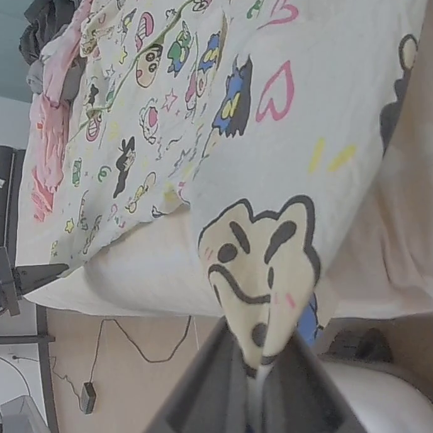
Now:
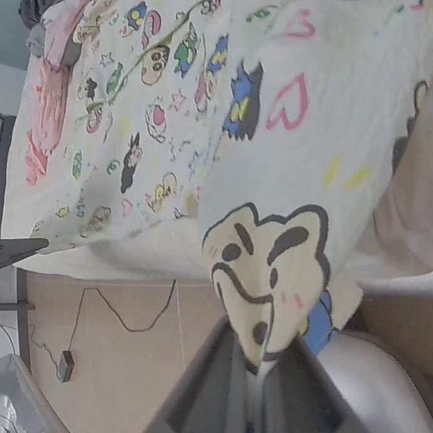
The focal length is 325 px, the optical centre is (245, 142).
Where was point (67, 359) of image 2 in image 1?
[89, 391]
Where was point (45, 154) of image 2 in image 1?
[50, 191]
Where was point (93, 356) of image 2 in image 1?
[114, 387]
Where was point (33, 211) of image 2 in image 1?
[43, 245]
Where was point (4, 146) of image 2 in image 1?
[16, 180]
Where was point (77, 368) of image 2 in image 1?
[99, 399]
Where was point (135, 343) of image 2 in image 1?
[155, 375]
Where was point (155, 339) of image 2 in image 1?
[175, 370]
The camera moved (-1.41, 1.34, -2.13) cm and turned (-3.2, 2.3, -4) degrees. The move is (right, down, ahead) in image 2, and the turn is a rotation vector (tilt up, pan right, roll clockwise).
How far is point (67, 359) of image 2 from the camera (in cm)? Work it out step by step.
Match in image 1: (89, 391)
Lens distortion: too large to triangulate
Estimated depth ≈ 139.4 cm
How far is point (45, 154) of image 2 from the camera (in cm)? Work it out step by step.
Match in image 1: (50, 191)
Lens distortion: too large to triangulate
Estimated depth ≈ 64.9 cm
